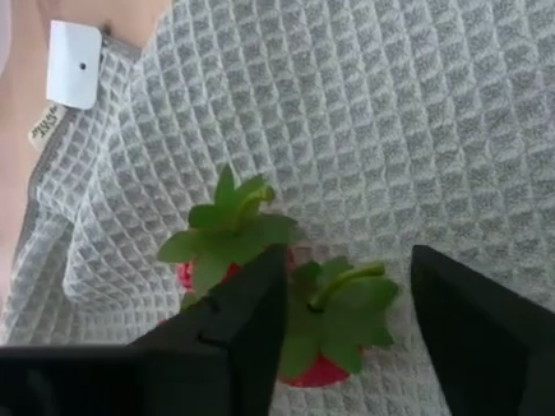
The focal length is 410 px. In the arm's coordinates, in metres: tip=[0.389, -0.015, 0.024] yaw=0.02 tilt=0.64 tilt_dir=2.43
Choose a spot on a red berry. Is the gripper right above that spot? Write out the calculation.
Red berry: pixel (324, 373)
Spot straight below the gripper: (358, 260)
Offset right in the image ~ -0.006 m
Offset up in the image ~ -0.028 m
Image right, in the arm's axes = (cos(yaw), sin(yaw)) = (cos(0.02), sin(0.02)) = (1.000, 0.020)
Image up, in the arm's axes = (-sin(yaw), cos(yaw)) = (-0.020, 1.000)
Move = offset right * image right + offset up * image up = -0.006 * (1.000, 0.020) + (-0.028) * (-0.020, 1.000) = (-0.005, -0.028) m
New position = tip + move = (0.389, -0.015) + (-0.005, -0.028) = (0.384, -0.043) m
Length of the move = sqrt((-0.005)**2 + (-0.028)**2) = 0.028 m
Lined up (within 0.02 m)? 0.028 >= 0.02, so no
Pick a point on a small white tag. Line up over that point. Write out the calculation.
Small white tag: pixel (74, 47)
Spot straight below the gripper: (358, 260)
Offset right in the image ~ -0.129 m
Offset up in the image ~ 0.086 m
Image right, in the arm's axes = (cos(yaw), sin(yaw)) = (cos(0.02), sin(0.02)) = (1.000, 0.020)
Image up, in the arm's axes = (-sin(yaw), cos(yaw)) = (-0.020, 1.000)
Move = offset right * image right + offset up * image up = -0.129 * (1.000, 0.020) + 0.086 * (-0.020, 1.000) = (-0.131, 0.083) m
New position = tip + move = (0.389, -0.015) + (-0.131, 0.083) = (0.258, 0.068) m
Length of the move = sqrt((-0.131)**2 + 0.083**2) = 0.155 m
Lined up already (within 0.02 m)? 0.155 >= 0.02, so no
